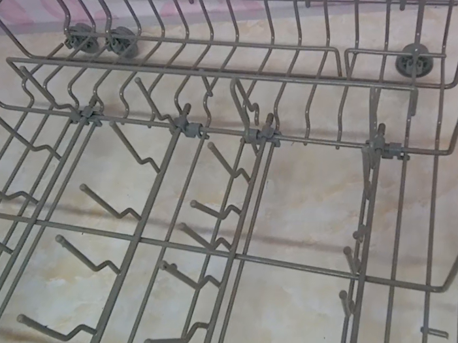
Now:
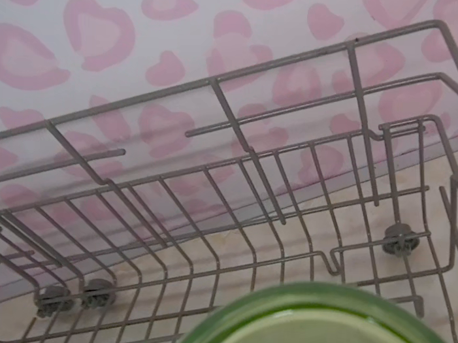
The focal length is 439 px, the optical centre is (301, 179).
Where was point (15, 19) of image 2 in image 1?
out of view
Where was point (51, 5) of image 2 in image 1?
out of view
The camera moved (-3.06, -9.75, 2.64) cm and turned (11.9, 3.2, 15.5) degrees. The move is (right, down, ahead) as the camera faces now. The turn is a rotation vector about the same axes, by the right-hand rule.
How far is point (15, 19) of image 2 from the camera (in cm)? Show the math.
Match in image 1: out of view, so can't triangulate
Depth by eye ≈ 35.9 cm
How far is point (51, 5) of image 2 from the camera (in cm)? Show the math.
Match in image 1: out of view, so can't triangulate
Depth by eye ≈ 35.7 cm
